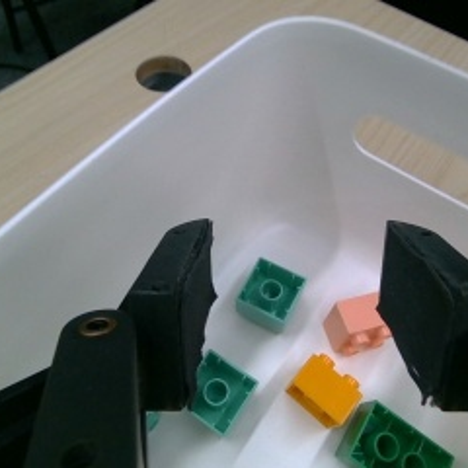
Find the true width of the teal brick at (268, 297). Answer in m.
Probably around 0.031 m.

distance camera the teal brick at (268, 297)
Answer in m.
Looks like 0.250 m.

